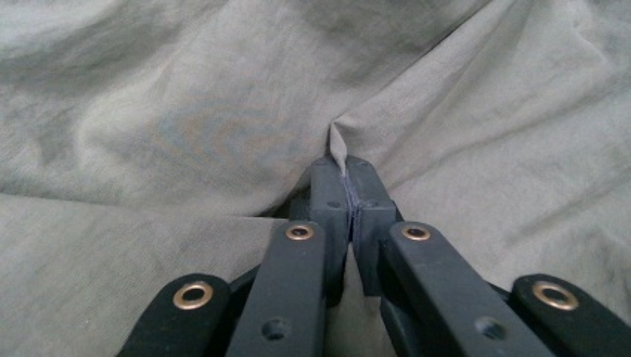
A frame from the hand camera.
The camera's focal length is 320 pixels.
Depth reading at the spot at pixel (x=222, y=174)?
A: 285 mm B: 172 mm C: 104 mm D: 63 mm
C: 104 mm

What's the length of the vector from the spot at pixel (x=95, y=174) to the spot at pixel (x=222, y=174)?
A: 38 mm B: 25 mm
A: 38 mm

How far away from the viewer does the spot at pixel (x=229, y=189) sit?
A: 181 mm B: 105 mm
B: 105 mm

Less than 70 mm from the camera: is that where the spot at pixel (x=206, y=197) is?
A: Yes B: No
B: No

